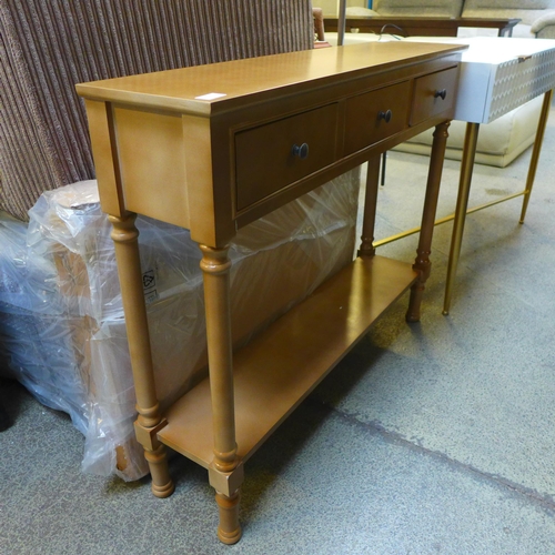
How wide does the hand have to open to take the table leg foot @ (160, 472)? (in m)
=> 0.04
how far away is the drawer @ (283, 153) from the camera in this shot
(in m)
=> 1.43
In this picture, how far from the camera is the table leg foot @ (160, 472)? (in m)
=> 1.75
